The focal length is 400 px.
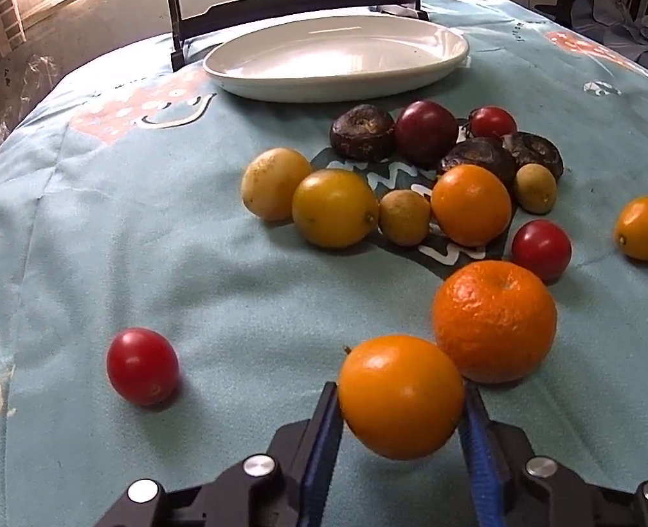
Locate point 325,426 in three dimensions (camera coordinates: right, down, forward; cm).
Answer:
(-0.1, 4.0, 9.3)

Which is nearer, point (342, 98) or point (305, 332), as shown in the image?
point (305, 332)

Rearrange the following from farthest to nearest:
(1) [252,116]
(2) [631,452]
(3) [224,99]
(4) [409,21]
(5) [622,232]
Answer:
(4) [409,21] → (3) [224,99] → (1) [252,116] → (5) [622,232] → (2) [631,452]

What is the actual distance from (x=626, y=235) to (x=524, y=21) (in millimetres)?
523

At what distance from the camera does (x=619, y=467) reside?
0.323ft

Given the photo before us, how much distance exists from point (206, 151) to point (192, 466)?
0.207 meters

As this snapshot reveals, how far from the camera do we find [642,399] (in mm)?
114

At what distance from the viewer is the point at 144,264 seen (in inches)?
7.69

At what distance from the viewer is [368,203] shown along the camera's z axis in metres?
0.174

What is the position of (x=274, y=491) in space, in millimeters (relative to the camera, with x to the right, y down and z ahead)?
(-12, 46, 72)

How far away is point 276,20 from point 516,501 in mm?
679

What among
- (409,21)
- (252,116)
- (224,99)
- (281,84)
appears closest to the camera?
(281,84)

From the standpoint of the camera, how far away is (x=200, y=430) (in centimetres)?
13.5

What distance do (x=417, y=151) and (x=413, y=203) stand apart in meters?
0.064

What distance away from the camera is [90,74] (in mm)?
508

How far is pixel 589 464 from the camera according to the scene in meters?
0.103

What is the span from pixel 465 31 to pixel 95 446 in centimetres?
58.0

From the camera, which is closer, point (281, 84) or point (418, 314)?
point (418, 314)

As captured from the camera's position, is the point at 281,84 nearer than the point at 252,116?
Yes

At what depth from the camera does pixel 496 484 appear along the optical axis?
62 millimetres

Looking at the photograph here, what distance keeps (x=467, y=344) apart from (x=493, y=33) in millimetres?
508

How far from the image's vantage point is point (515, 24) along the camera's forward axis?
478 mm

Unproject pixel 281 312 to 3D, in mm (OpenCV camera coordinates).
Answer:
(-18, 21, 168)
